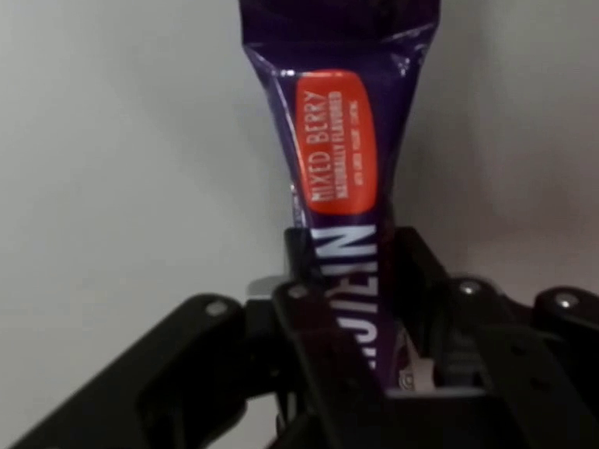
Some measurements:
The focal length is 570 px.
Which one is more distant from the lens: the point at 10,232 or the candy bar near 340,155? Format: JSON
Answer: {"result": "point at 10,232"}
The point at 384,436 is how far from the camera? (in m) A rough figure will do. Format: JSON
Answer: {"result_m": 0.08}
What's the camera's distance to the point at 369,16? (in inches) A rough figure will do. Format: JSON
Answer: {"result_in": 5}
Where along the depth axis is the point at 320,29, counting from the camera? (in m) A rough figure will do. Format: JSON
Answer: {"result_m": 0.14}
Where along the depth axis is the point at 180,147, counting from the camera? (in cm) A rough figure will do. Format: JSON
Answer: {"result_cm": 17}
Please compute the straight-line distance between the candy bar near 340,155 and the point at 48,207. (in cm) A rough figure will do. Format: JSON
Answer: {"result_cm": 10}
